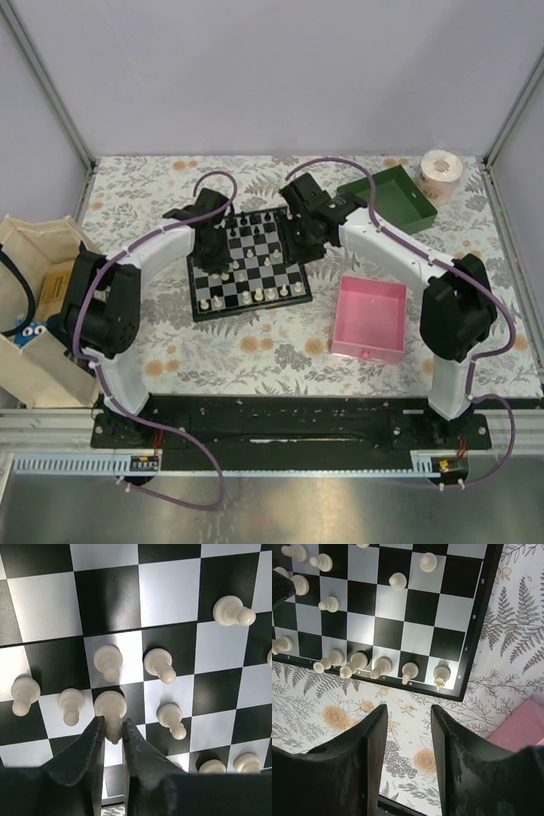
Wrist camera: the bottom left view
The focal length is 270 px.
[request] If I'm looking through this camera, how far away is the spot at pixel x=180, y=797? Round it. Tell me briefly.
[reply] I'd say 4 centimeters.
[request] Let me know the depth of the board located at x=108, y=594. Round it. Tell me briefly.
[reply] 14 centimeters.
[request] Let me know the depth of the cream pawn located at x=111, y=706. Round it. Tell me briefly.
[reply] 16 centimeters from the camera.
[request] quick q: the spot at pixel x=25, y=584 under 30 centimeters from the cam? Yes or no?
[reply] yes
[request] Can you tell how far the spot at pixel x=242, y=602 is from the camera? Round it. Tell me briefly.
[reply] It's 16 centimeters away.
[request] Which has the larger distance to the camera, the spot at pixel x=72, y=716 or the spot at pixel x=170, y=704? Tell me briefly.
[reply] The spot at pixel x=170, y=704 is further away.
